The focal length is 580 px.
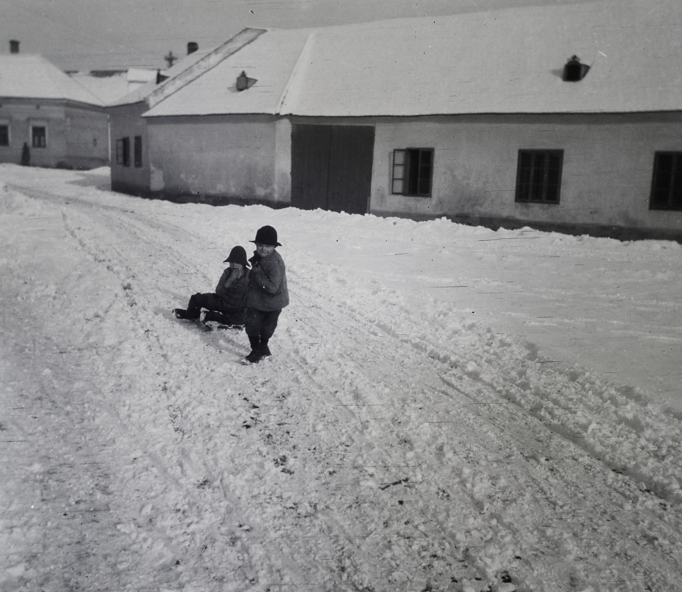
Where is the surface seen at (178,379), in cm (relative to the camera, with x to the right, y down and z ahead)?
(-145, 75, 520)

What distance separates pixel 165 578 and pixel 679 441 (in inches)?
145

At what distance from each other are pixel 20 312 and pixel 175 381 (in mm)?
3071

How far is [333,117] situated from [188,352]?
44.0 ft

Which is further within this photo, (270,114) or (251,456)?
(270,114)

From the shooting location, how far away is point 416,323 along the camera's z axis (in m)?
7.24

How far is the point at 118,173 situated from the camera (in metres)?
24.1

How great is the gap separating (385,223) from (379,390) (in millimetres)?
11474

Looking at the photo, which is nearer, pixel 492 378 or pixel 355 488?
pixel 355 488

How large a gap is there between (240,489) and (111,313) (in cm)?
426

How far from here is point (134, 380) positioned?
514 cm

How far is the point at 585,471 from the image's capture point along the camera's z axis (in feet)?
12.7

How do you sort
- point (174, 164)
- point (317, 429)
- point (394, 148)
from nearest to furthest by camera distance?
point (317, 429)
point (394, 148)
point (174, 164)

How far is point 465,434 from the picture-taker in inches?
171

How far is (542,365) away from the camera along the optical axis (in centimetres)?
589

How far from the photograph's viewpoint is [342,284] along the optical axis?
9.05 metres

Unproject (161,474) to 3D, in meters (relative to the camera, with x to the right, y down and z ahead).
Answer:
(-1.12, 1.12, 3.62)

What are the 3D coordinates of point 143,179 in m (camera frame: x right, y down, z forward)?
(-7.47, -4.42, 21.93)

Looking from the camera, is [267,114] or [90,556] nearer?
[90,556]

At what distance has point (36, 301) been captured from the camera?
7.44 m

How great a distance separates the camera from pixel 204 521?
3.18 m

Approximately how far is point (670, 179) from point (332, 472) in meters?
14.1

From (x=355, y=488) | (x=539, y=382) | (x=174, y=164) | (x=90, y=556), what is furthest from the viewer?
(x=174, y=164)
